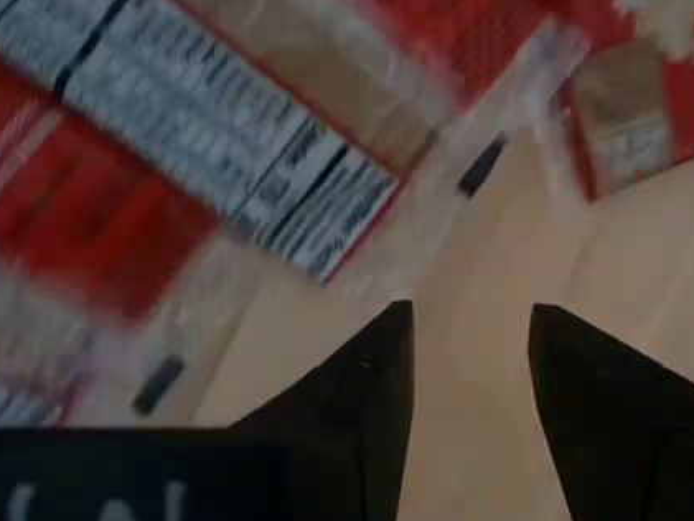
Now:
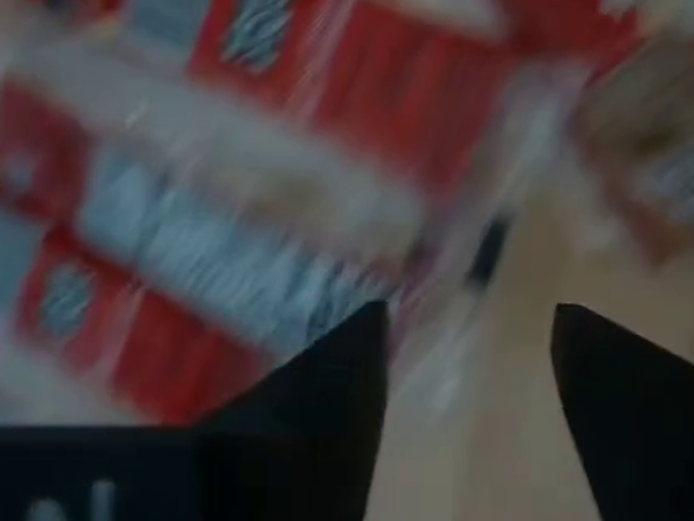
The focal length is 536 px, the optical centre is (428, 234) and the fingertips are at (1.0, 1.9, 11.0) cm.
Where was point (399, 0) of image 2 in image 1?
out of view
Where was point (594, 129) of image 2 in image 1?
[578, 91]
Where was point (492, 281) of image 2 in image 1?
[477, 192]
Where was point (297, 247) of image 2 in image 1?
[300, 120]
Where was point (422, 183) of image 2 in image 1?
[450, 93]
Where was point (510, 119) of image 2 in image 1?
[526, 55]
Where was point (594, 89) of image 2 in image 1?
[590, 60]
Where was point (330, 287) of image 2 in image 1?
[330, 170]
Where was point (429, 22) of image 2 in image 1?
out of view
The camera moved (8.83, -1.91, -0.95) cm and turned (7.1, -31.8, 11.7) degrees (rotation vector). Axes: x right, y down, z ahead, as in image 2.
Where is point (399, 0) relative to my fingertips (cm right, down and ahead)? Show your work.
In image 1: out of view, so can't triangulate
Depth by eye ≈ 16.3 cm
Right of the camera = (x − centre x) × depth / focal length = (399 − 428) × 16.3 / 536 = -0.9 cm
Down from the camera = (y − centre y) × depth / focal length = (0 − 234) × 16.3 / 536 = -7.1 cm
From the fingertips = (right, down, depth) − fingertips = (-0.9, -7.1, 16.3) − (1.0, 1.9, 11.0) = (-1.9, -9.0, 5.3) cm
Between the fingers? no
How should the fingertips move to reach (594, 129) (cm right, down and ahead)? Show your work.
In image 1: (578, 91)
Lens distortion: small
Corrected for the turn = (578, 91) rotated by (-7.1, 31.8, -11.7) degrees = (948, 47)
Parallax in x = 948 − 594 = 354 px
Pixels from centre = 948 − 428 = 520 px
Depth = (focal length × move right − pixels from centre × move ahead) / parallax = (536 × 8.83 − 520 × (-0.95)) / 354 = (4732.88 − (-494)) / 354 = 5226.88 / 354 = 14.8 cm
Right of the camera = (x − centre x) × depth / focal length = (594 − 428) × 14.8 / 536 = 4.6 cm
Down from the camera = (y − centre y) × depth / focal length = (129 − 234) × 14.8 / 536 = -2.9 cm
From the fingertips = (right, down, depth) − fingertips = (4.6, -2.9, 14.8) − (1.0, 1.9, 11.0) = (3.6, -4.8, 3.8) cm
Between the fingers? no
